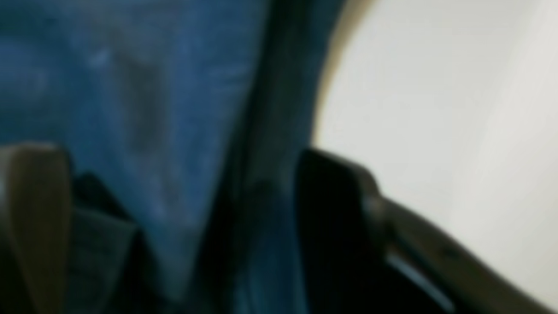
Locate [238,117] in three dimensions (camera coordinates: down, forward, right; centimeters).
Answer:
(-0.9, 10.8, -1.0)

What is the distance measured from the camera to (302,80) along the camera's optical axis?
12.9cm

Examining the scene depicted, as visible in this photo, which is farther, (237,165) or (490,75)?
(490,75)

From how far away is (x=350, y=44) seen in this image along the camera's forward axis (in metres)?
0.145

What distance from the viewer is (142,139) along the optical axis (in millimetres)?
102

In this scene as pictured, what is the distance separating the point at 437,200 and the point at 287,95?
0.165 feet

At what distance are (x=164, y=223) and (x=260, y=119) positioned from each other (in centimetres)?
3.6

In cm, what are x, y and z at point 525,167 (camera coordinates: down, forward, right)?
(0.4, 14.5, 6.6)

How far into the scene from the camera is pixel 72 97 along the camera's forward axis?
106 mm

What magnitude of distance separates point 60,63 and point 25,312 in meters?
0.062

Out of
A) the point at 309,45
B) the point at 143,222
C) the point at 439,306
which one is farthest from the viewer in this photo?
the point at 309,45

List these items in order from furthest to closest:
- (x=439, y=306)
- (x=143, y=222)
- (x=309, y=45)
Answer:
(x=309, y=45) → (x=143, y=222) → (x=439, y=306)

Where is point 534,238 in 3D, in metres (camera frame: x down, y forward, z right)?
(0.023, 0.140, 0.066)

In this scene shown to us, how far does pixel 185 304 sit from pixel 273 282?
2.1 cm

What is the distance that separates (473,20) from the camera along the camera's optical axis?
156 millimetres

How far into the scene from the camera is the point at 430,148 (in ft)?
0.463

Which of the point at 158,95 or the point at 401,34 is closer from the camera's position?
the point at 158,95

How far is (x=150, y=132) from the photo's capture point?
10.4 cm

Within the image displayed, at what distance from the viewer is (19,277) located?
69 millimetres

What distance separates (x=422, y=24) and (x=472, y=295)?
0.102m

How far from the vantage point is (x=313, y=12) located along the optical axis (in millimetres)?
139

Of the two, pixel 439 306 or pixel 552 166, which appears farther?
pixel 552 166

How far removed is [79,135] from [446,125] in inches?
3.92
